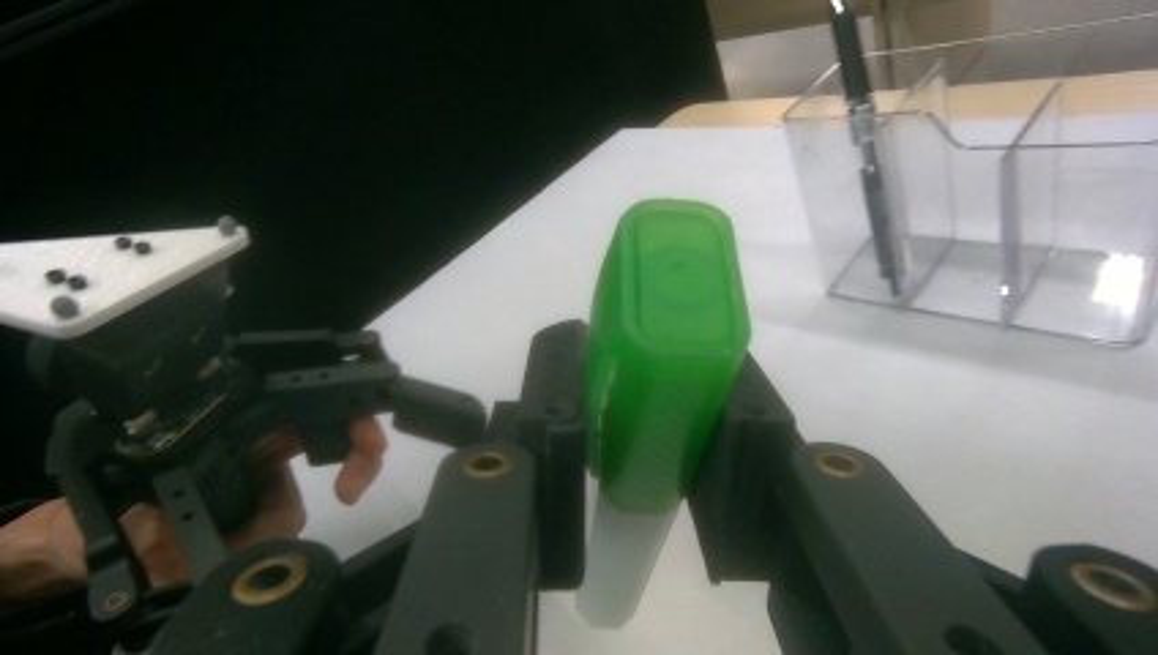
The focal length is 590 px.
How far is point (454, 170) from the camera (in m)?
1.071
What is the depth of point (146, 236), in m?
0.193
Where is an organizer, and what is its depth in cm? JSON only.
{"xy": [1020, 137], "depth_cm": 21.4}
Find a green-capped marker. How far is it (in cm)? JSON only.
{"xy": [670, 312], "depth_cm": 7.2}
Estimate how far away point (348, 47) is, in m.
0.929
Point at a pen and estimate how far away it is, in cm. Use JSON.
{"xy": [853, 75], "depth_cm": 27.1}
